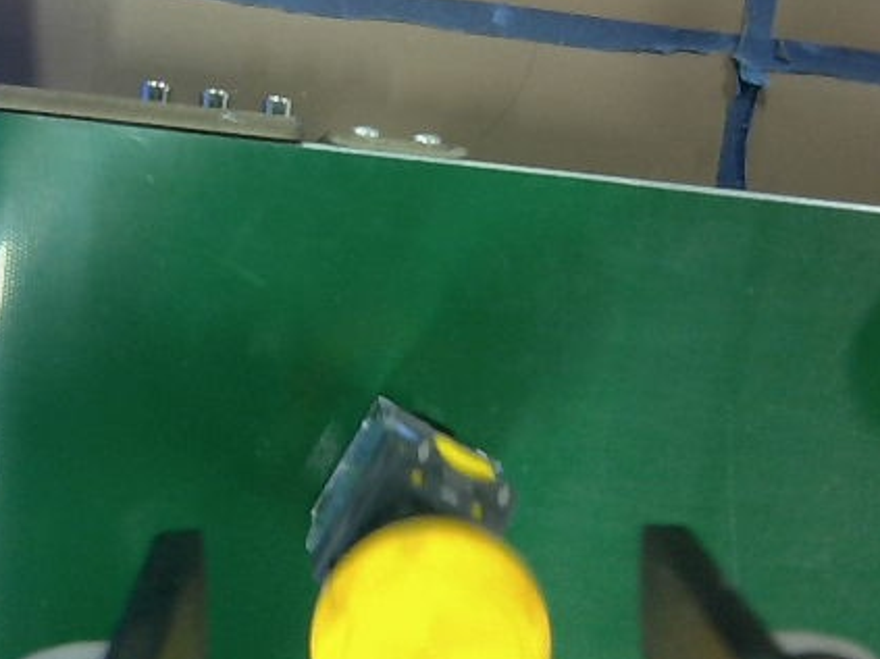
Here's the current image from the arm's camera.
Image up/down needed from the gripper axis for the yellow button located at (431, 620) = down
camera-to-yellow button located at (431, 620) distance (cm) = 17
